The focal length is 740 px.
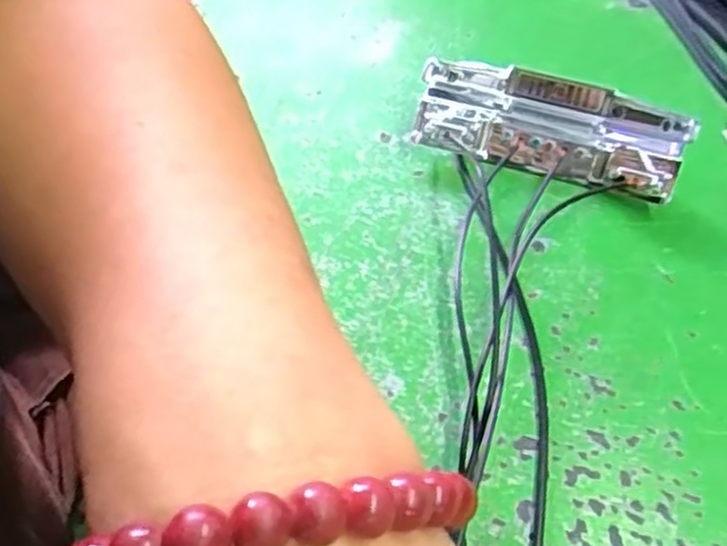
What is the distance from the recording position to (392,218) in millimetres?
270

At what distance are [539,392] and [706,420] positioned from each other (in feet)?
0.161

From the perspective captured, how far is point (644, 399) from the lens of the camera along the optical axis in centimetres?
22.5

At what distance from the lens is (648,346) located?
0.236m

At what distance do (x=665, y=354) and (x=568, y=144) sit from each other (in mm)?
89

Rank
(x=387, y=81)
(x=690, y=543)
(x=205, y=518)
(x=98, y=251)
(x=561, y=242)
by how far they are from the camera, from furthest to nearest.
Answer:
1. (x=387, y=81)
2. (x=561, y=242)
3. (x=690, y=543)
4. (x=98, y=251)
5. (x=205, y=518)

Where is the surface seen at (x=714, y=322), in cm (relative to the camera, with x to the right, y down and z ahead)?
(11.4, 1.6, 24.1)

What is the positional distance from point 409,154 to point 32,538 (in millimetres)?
198

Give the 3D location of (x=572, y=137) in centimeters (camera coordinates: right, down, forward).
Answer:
(8.0, -5.2, 28.3)

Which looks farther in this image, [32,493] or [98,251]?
[32,493]

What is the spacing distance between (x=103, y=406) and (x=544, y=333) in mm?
164

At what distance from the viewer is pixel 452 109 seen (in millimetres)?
282

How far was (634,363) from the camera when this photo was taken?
0.232 meters

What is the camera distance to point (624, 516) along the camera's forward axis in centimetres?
20.3

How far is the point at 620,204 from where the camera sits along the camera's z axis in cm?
26.9

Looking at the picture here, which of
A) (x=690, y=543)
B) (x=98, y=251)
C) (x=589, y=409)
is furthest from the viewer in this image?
(x=589, y=409)

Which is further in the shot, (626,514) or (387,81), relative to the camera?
(387,81)

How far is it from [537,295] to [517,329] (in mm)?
16

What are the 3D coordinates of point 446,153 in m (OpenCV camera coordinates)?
(0.032, -0.046, 0.286)

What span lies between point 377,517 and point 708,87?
0.302 m

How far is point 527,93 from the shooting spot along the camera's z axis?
289 millimetres

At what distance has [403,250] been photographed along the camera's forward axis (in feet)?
0.856
